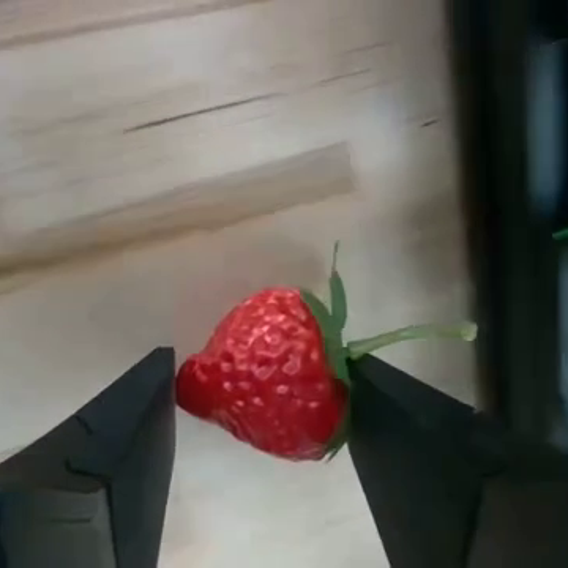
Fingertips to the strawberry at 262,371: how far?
1.4 cm

